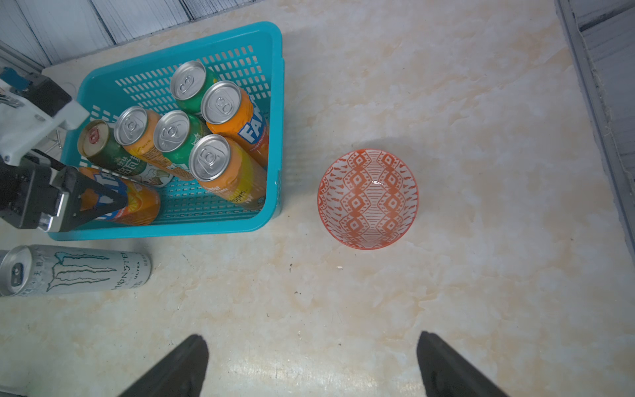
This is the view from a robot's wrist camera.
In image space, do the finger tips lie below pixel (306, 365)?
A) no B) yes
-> A
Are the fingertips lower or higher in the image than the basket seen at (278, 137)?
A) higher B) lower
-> B
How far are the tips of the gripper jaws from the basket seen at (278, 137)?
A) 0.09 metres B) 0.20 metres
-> B
